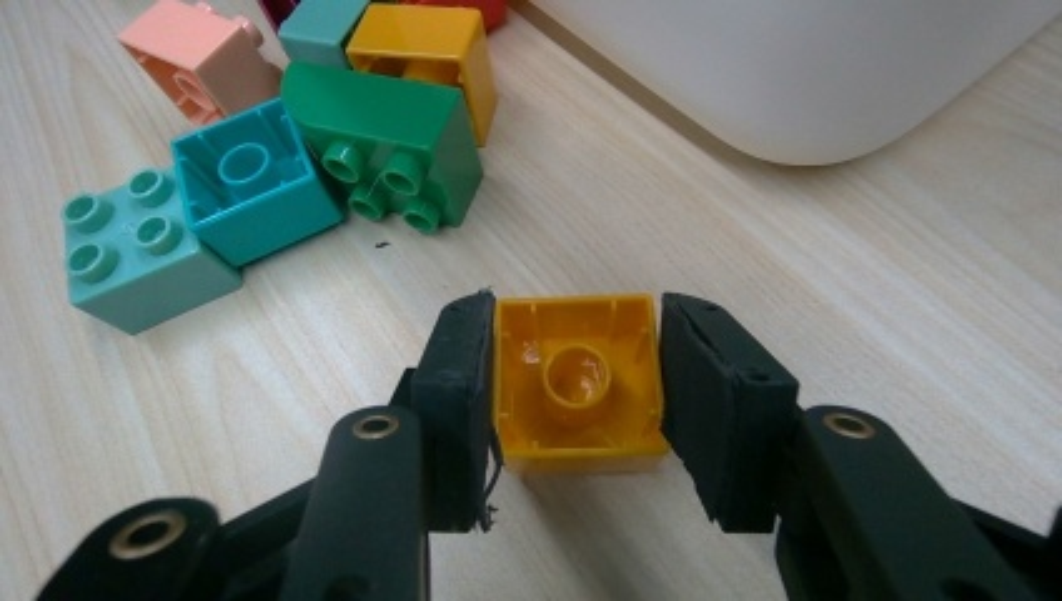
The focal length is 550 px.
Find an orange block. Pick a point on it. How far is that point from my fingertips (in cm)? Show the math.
Where the fingertips would meet: at (573, 331), depth ≈ 11.2 cm
Orange block: at (577, 361), depth ≈ 9.2 cm
Forward = object depth − fingertip depth = 9.2 − 11.2 = -2.0 cm
Right of the fingertips ≈ -0.1 cm
Down from the fingertips ≈ 0.4 cm
Distance = √(forward² + right² + down²) = √((-2.0)² + (-0.1)² + 0.4²) = 2.0 cm
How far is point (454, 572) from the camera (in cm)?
11.0
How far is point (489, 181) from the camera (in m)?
0.154
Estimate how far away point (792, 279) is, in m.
0.132
